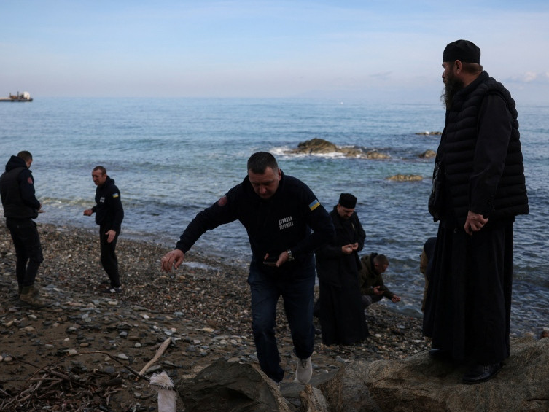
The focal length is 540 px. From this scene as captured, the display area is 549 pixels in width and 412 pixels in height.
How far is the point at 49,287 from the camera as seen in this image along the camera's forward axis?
11.2 m

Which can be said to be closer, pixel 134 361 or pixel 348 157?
pixel 134 361

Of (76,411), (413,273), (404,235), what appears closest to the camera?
(76,411)

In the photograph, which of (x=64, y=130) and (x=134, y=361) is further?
(x=64, y=130)

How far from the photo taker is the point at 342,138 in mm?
63974

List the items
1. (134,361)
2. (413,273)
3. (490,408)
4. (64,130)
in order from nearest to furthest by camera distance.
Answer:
(490,408), (134,361), (413,273), (64,130)

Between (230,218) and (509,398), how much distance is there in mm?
3193

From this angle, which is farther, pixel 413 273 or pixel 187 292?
pixel 413 273

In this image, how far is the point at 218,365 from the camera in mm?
5100

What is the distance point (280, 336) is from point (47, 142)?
194 feet

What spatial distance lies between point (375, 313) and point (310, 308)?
570cm

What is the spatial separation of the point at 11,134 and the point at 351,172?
52.6 m

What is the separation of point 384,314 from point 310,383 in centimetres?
548

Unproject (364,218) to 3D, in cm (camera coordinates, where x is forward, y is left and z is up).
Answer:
(2242, -378, -52)

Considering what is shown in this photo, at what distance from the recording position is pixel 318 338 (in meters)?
9.69

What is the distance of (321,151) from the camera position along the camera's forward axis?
1845 inches

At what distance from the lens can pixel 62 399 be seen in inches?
231

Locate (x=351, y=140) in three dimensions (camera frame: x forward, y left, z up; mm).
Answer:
(61753, -8953, 7554)

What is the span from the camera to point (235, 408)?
4.61 m

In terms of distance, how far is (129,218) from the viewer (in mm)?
23610

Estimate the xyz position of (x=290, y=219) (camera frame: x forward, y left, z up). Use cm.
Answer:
(572, -18, -14)

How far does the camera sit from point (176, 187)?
32.2 metres

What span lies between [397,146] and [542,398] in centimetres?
4916
